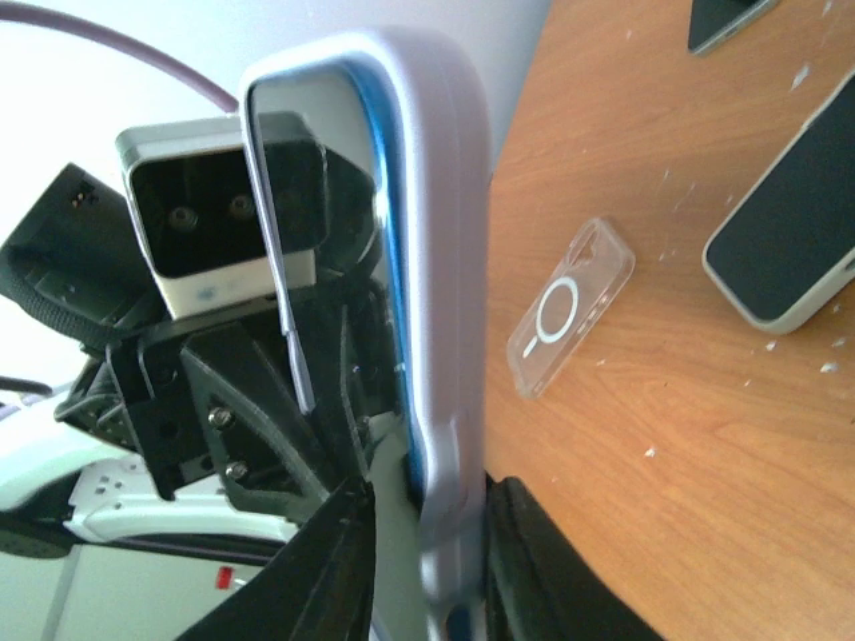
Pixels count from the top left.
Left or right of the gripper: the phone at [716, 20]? right
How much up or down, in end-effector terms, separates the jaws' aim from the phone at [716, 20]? 0.089 m up
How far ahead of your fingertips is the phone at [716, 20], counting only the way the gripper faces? 0.332 m
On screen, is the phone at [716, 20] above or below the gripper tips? above
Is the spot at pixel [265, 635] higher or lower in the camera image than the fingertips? lower
